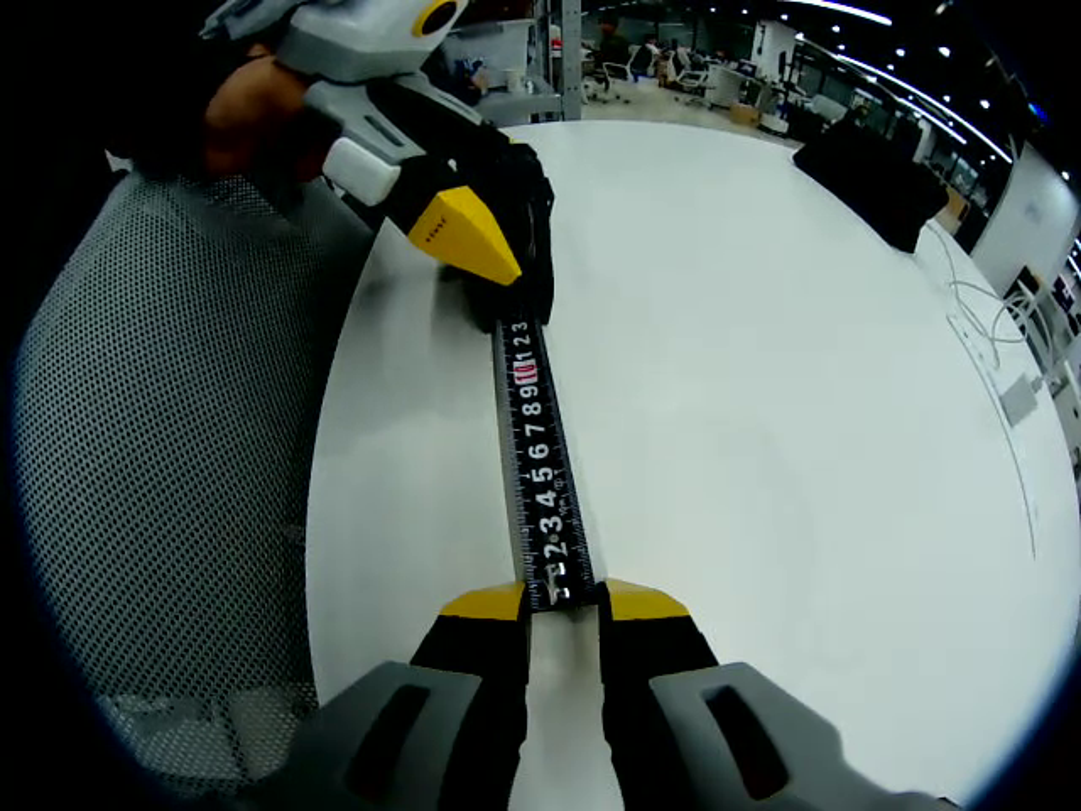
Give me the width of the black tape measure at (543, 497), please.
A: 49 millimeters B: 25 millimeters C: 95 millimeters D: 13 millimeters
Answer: B: 25 millimeters
